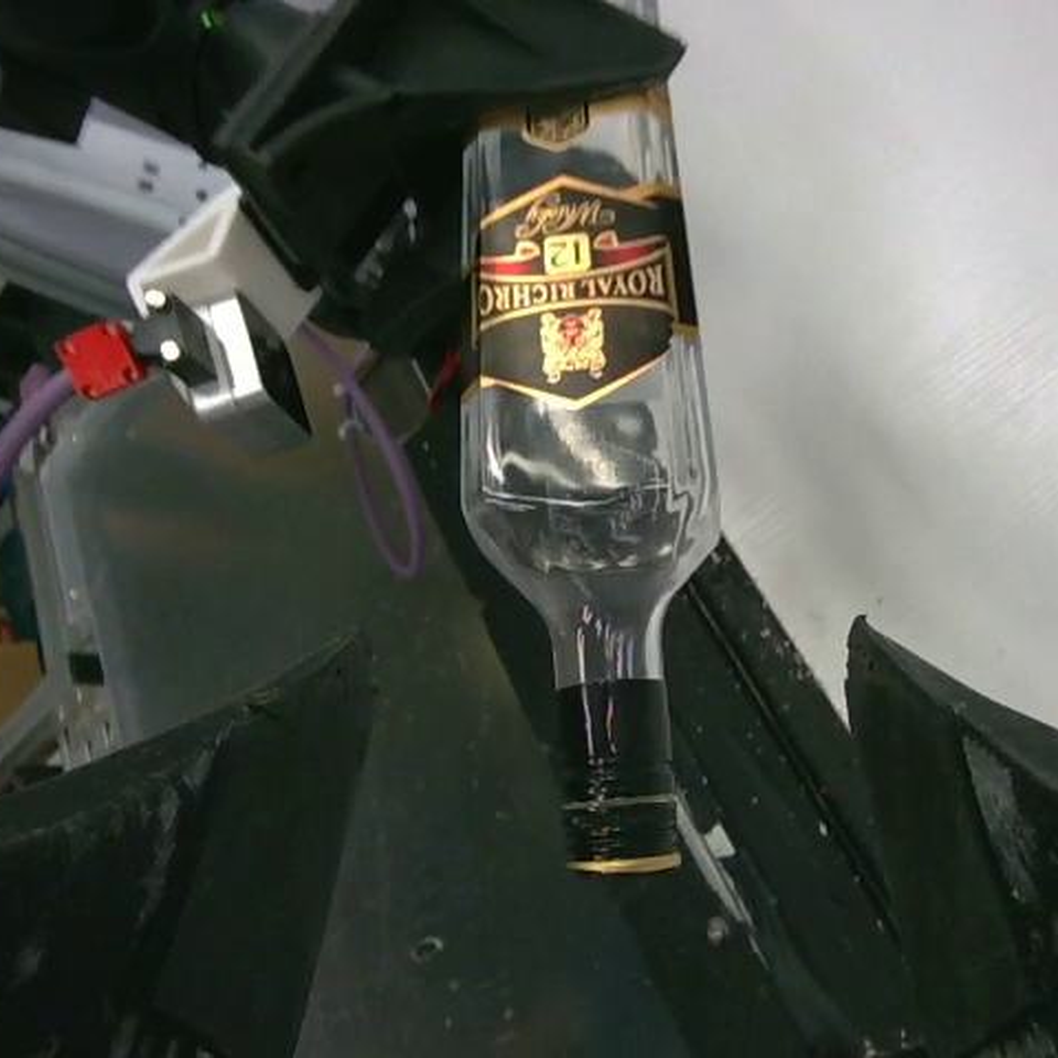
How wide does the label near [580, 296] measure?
2.3 in
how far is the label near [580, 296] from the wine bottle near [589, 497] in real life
2.1 in
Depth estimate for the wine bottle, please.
8.5 in
